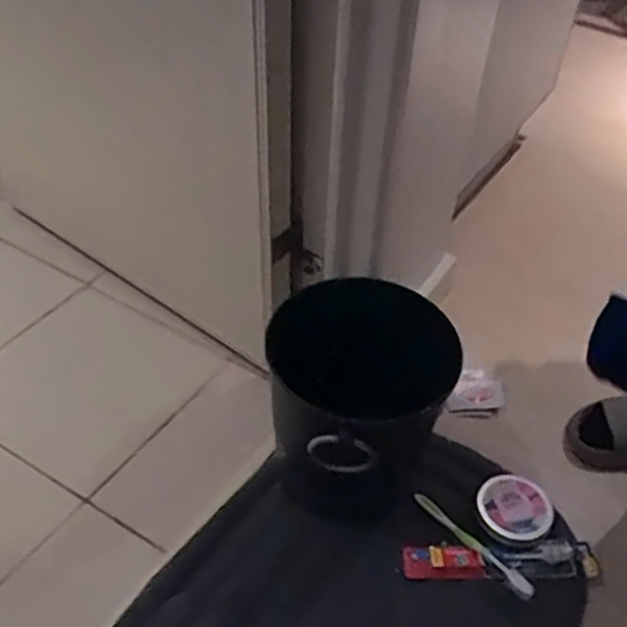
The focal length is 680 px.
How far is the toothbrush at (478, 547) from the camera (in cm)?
82.7
